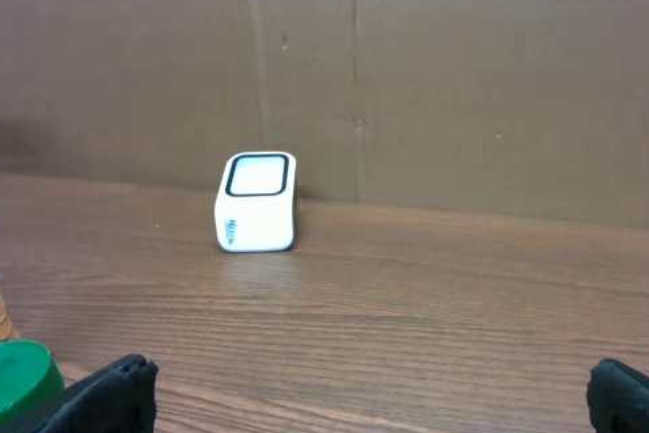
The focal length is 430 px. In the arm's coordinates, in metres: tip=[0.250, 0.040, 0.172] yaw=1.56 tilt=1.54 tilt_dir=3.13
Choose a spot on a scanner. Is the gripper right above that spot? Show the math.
Scanner: pixel (256, 203)
Spot straight below the gripper: below the picture
Gap right in the picture: about -0.147 m
Gap up in the picture: about 0.388 m
Picture right, in the arm's axes = (cos(yaw), sin(yaw)) = (cos(1.56), sin(1.56)) = (0.011, 1.000)
Picture up, in the arm's axes = (-sin(yaw), cos(yaw)) = (-1.000, 0.011)
Move = gap right * picture right + gap up * picture up = -0.147 * (0.011, 1.000) + 0.388 * (-1.000, 0.011) = (-0.390, -0.143) m
New position = tip + move = (0.250, 0.040) + (-0.390, -0.143) = (-0.140, -0.103) m
Distance to move = sqrt((-0.390)^2 + (-0.143)^2) = 0.415 m
Lined up (within 0.02 m)? 0.415 >= 0.02, so no
